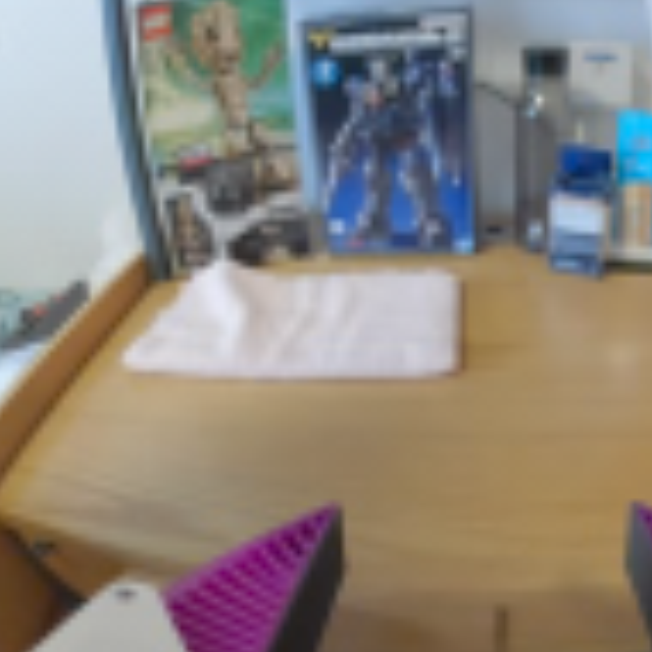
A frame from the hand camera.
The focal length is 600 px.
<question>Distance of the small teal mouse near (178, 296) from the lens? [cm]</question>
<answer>not in view</answer>
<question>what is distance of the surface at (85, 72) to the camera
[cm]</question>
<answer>93.3 cm</answer>
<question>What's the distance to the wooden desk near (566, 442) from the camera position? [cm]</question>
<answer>44.6 cm</answer>
